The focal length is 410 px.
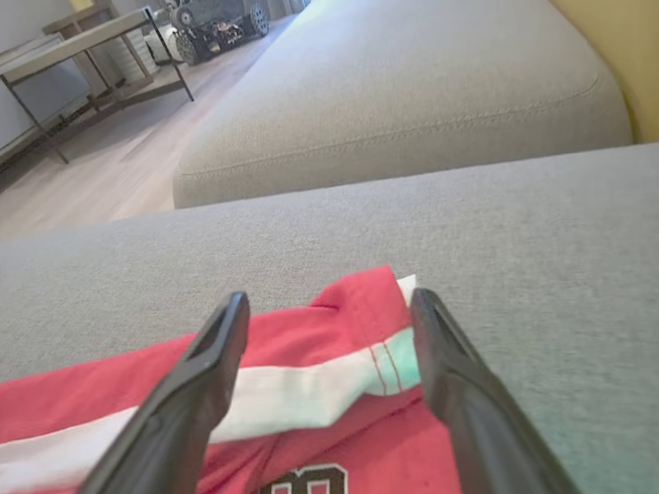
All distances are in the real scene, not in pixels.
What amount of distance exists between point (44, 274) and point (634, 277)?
0.41 meters

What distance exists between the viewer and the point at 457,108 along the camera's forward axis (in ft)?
1.43

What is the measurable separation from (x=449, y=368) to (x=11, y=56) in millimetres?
2998

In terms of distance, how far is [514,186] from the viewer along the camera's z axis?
0.804 ft

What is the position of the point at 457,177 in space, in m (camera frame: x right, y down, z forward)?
(0.087, -0.047, 0.280)

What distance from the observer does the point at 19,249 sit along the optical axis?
16.14 inches

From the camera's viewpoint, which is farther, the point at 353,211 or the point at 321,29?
the point at 321,29

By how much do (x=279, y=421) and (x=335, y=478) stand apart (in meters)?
0.03

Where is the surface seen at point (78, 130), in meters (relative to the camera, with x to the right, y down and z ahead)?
(-1.507, -0.700, 2.434)

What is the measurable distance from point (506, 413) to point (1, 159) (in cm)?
269.5

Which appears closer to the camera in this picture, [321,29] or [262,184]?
[262,184]

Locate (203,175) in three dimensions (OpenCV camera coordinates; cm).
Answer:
(-16.5, -9.3, 53.3)

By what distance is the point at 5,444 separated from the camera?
0.16 m

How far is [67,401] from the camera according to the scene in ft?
0.56

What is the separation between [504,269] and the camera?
187mm

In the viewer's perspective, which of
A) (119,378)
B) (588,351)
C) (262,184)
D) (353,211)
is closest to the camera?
(588,351)

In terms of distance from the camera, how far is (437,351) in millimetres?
86

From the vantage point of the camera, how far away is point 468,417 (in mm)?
72

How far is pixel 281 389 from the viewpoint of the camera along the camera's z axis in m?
0.13

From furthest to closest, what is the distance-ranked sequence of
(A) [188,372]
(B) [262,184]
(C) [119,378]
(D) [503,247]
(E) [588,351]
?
(B) [262,184], (D) [503,247], (C) [119,378], (E) [588,351], (A) [188,372]

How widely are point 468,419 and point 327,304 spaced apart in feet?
0.29

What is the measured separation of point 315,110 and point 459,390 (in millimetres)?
476

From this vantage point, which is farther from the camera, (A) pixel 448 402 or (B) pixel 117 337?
(B) pixel 117 337
